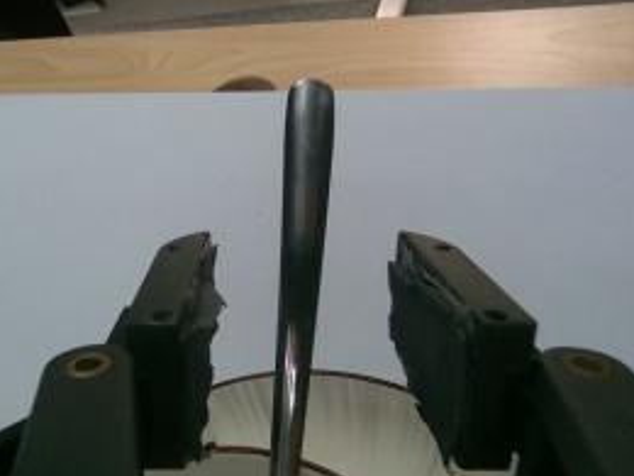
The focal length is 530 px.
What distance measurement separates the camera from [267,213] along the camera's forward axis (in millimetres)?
258

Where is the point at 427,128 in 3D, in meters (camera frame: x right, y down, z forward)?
(0.054, -0.055, 0.274)

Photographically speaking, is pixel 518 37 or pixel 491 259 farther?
pixel 518 37

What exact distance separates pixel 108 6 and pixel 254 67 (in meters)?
1.73

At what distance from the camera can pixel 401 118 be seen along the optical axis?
0.28 meters

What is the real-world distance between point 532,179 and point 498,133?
0.105 ft

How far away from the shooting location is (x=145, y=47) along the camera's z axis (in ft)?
1.33

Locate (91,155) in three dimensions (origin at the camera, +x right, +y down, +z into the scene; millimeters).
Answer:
(-136, -50, 307)

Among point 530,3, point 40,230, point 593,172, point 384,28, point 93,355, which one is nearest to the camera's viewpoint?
point 93,355

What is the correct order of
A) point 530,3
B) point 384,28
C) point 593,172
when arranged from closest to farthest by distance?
1. point 593,172
2. point 384,28
3. point 530,3

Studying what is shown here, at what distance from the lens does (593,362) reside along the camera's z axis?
7.2cm

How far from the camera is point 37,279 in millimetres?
256

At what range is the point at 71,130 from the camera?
1.066 feet

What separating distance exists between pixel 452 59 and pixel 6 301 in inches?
11.26

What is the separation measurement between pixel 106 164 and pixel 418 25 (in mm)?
218

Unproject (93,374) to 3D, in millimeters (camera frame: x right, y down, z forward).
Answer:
(-28, 17, 65)

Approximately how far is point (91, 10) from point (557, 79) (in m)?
1.90

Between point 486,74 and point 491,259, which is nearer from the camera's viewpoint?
point 491,259

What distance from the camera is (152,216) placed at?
26.9 cm

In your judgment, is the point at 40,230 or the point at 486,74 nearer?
the point at 40,230

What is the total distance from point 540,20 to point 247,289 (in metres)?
0.25

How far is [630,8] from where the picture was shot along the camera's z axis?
1.077 feet

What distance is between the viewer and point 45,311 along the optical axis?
0.24 m
